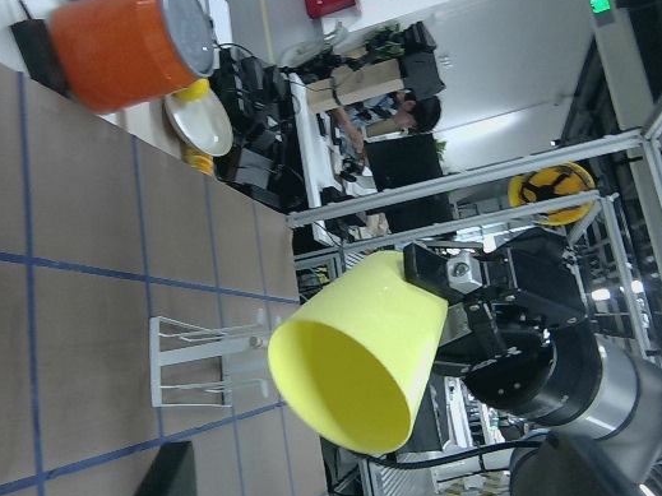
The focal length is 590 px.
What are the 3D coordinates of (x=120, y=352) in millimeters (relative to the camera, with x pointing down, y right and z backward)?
(143, -287, -809)

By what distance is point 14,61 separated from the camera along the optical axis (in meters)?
0.83

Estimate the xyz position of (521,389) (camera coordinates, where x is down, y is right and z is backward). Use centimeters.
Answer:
(8.0, 10.7, -33.5)

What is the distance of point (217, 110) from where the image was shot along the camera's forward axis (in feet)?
4.38

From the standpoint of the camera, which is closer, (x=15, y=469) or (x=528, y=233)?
(x=528, y=233)

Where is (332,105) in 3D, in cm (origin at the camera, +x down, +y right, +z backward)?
(-59.9, 0.5, -247.0)

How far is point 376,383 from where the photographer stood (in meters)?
0.30

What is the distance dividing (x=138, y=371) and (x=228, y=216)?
1.594ft

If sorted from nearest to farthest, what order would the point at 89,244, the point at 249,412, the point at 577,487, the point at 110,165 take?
the point at 577,487, the point at 89,244, the point at 110,165, the point at 249,412

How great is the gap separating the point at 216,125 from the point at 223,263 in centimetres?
34.3

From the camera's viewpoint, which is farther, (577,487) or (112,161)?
(112,161)

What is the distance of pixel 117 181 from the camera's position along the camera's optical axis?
2.895 feet

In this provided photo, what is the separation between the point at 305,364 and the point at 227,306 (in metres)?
0.87

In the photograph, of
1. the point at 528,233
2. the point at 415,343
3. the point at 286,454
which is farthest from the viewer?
the point at 286,454

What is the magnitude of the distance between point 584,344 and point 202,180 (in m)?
0.92

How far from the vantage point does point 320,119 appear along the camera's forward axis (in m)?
2.56

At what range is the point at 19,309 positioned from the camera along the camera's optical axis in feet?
2.14

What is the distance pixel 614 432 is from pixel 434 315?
0.542 feet

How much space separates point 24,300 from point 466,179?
1116mm

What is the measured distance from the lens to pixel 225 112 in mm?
1356

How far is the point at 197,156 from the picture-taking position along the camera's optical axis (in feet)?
4.18

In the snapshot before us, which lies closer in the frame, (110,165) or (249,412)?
(110,165)

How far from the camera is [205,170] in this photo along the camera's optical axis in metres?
1.29
